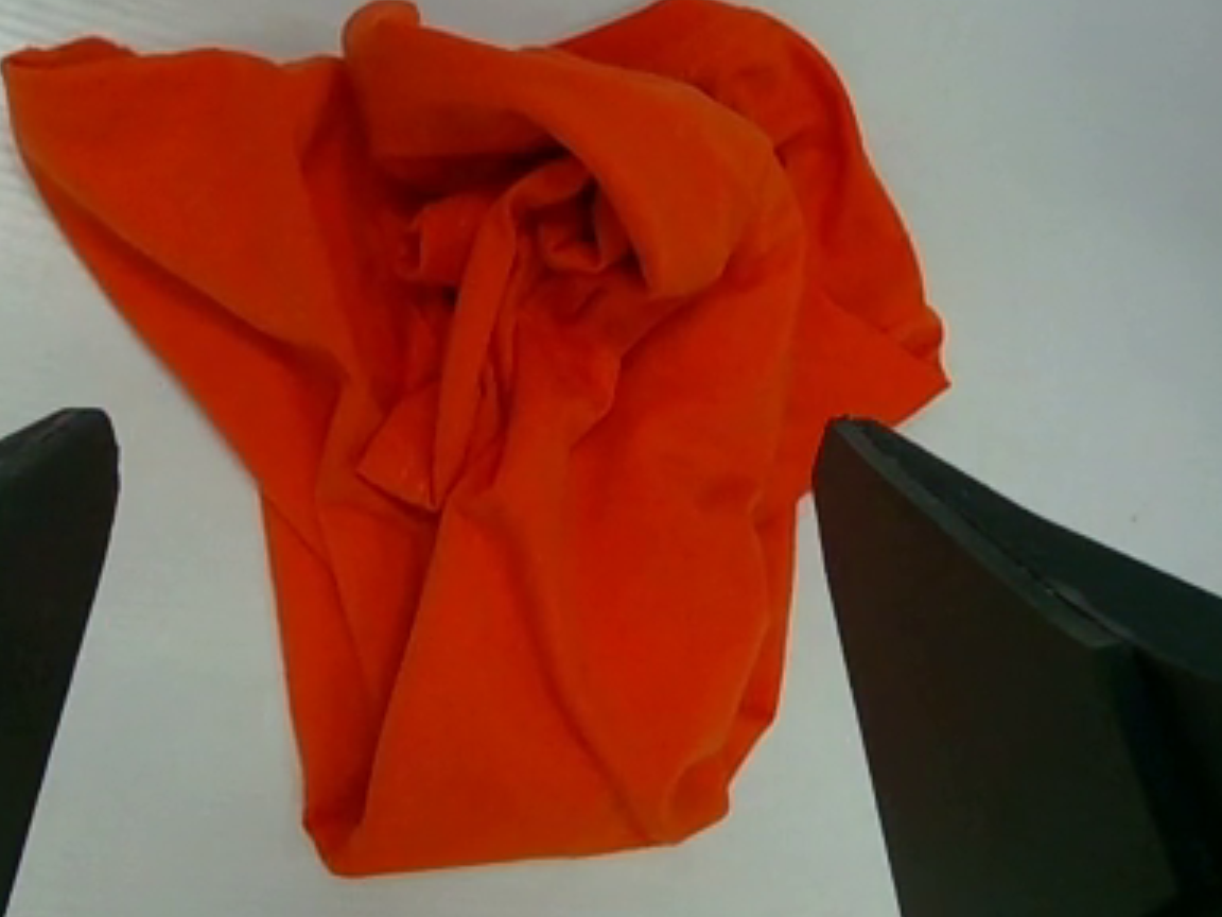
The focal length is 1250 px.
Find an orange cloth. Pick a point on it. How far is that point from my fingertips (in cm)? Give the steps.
Where the fingertips would meet: pixel (459, 442), depth ≈ 14.9 cm
Orange cloth: pixel (523, 319), depth ≈ 32.3 cm
Forward = object depth − fingertip depth = 32.3 − 14.9 = 17.4 cm
Right of the fingertips ≈ 1.0 cm
Down from the fingertips ≈ -1.2 cm
Total distance = √(forward² + right² + down²) = √(17.4² + 1.0² + (-1.2)²) = 17.5 cm
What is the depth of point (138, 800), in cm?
31.9
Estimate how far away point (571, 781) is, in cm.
32.4
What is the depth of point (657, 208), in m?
0.29
